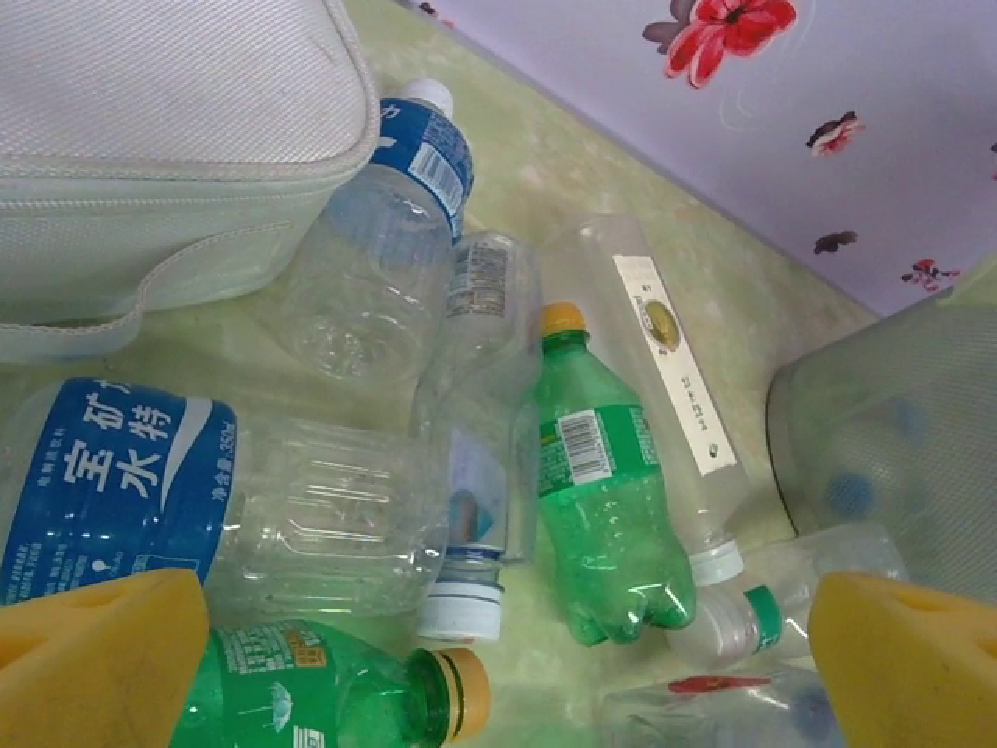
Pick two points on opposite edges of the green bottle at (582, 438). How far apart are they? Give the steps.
Real span ≈ 15.5 cm
Endpoints: (545, 309), (639, 634)
Span in pixels = √((639 − 545)² + (634 − 309)²) = 338 px
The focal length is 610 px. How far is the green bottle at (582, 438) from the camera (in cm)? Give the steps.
Depth = focal length × real span / span in pixels = 610 × 15.5 / 338 = 28.0 cm
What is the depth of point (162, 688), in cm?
8.4
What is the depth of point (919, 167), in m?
0.547
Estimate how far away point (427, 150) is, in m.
0.263
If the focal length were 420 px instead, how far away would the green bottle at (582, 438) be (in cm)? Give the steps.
Depth = focal length × real span / span in pixels = 420 × 15.5 / 338 = 19.3 cm
